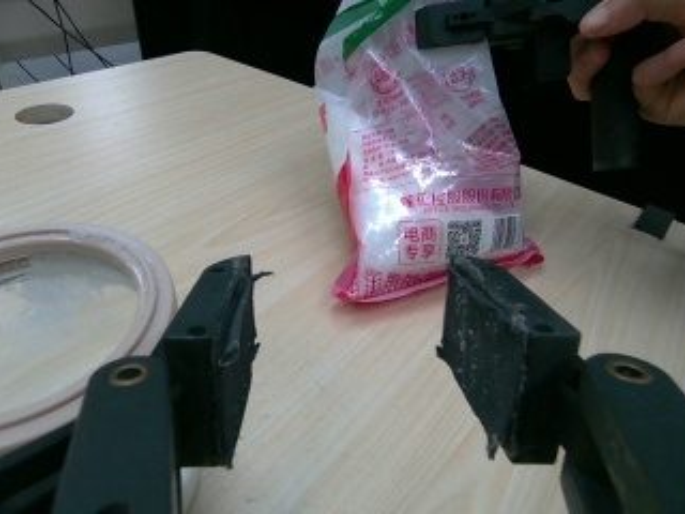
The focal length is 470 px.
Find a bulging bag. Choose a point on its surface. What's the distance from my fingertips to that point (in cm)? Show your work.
Where the fingertips would meet: pixel (356, 283), depth ≈ 11.2 cm
Bulging bag: pixel (422, 150), depth ≈ 27.8 cm
Ahead = object depth - fingertip depth = 27.8 - 11.2 = 16.6 cm
Right of the fingertips ≈ 5.6 cm
Down from the fingertips ≈ -7.0 cm
Total distance = √(ahead² + right² + down²) = √(16.6² + 5.6² + (-7.0)²) = 18.9 cm
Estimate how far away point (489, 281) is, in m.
0.089
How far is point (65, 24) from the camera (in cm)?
136.9
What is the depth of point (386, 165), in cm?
27.5
